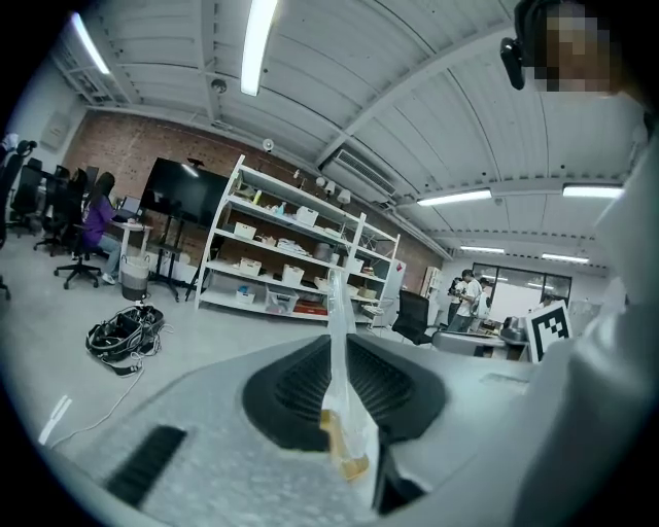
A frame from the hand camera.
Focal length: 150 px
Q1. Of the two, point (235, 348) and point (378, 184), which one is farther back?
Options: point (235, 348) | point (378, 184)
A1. point (378, 184)

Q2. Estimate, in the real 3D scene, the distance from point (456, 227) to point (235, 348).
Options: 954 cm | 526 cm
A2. 526 cm

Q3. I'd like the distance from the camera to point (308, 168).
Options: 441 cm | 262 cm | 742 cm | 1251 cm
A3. 262 cm

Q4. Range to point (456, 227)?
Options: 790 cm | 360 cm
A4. 360 cm

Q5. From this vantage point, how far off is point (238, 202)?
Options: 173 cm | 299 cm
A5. 173 cm

